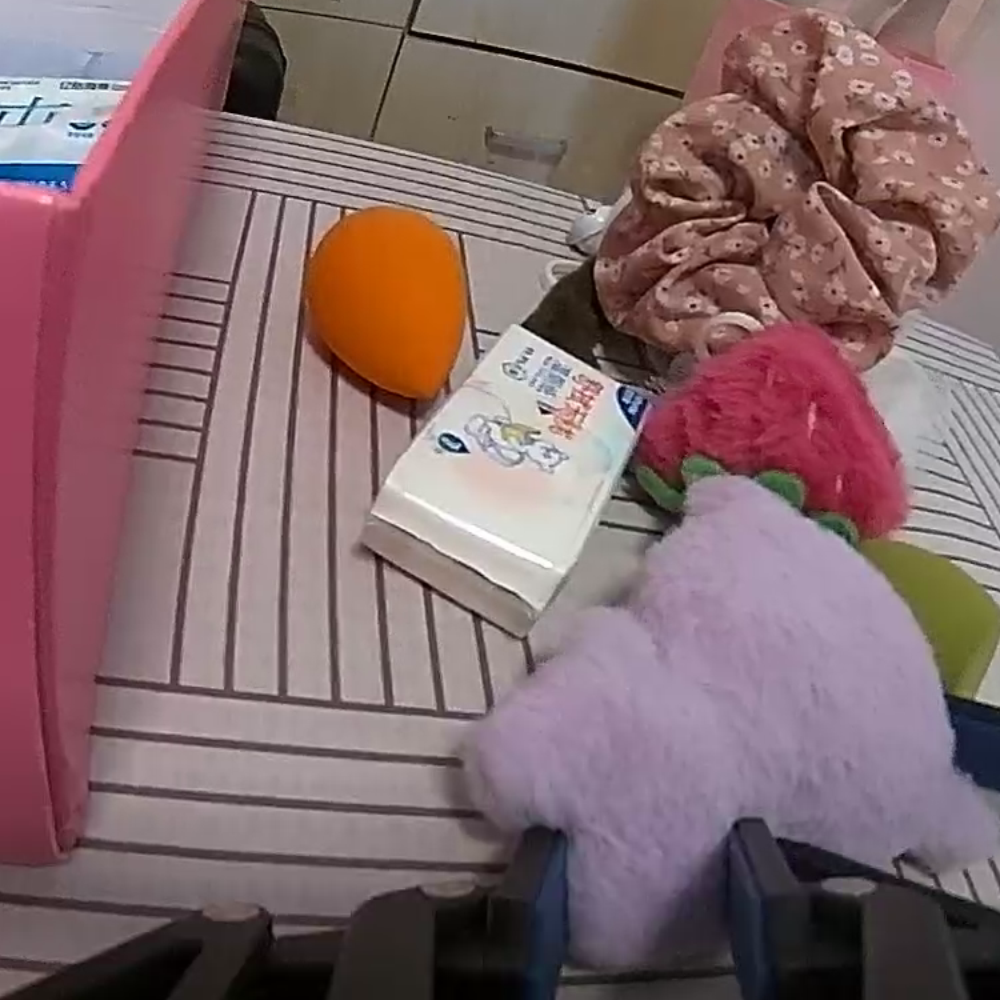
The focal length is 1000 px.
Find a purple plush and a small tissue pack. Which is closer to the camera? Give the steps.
Purple plush: pixel (766, 678), depth ~ 16.9 cm
Small tissue pack: pixel (492, 503), depth ~ 19.7 cm
Compare the depths: 16.9 < 19.7
Closer: purple plush
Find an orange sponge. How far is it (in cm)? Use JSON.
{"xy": [380, 280], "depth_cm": 21.9}
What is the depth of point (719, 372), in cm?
22.9
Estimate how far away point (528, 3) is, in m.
0.912
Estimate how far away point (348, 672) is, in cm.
18.1
